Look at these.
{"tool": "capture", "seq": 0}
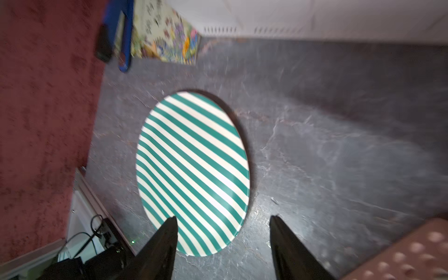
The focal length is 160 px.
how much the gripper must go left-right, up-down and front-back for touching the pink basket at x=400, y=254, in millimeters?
right: 155, then down: 58, then forward: 18
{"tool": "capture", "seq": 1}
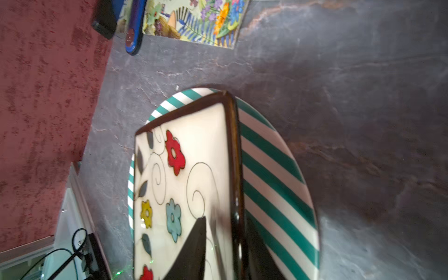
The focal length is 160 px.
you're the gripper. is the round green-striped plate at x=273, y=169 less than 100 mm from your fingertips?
yes
